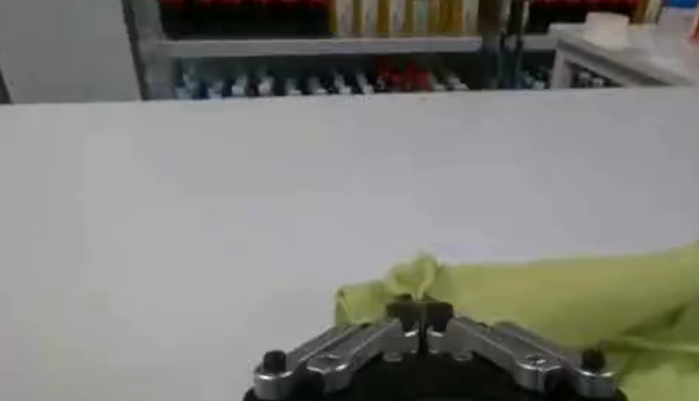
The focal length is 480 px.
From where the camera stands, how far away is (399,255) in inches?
13.58

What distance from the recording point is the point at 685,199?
0.412m

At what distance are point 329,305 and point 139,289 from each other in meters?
0.122

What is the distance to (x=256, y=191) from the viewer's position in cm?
43.1

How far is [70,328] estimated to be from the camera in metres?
0.289

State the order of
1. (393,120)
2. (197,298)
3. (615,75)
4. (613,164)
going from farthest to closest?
(615,75) > (393,120) > (613,164) > (197,298)

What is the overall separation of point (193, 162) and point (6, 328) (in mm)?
228

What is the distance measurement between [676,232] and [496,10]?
1.080 m

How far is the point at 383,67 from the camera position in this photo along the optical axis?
1494 millimetres

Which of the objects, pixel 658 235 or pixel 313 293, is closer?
pixel 313 293

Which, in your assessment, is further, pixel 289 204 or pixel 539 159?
pixel 539 159

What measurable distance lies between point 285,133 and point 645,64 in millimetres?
762

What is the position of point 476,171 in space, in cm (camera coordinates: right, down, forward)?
(12.5, -2.9, 46.3)

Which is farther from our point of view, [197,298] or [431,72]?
[431,72]

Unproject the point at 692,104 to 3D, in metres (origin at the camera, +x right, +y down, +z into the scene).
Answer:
(0.500, -0.141, 0.656)

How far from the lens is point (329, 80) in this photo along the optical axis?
148.2 centimetres

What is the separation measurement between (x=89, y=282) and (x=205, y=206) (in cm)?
10.9

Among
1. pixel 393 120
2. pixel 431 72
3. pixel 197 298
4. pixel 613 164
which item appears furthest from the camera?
pixel 431 72

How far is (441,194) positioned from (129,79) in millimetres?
1754

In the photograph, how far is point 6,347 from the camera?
27.8 cm

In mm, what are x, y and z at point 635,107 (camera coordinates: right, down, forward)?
(402, -131, 640)

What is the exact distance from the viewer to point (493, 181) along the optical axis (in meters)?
0.444

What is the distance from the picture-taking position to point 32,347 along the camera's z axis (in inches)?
10.90
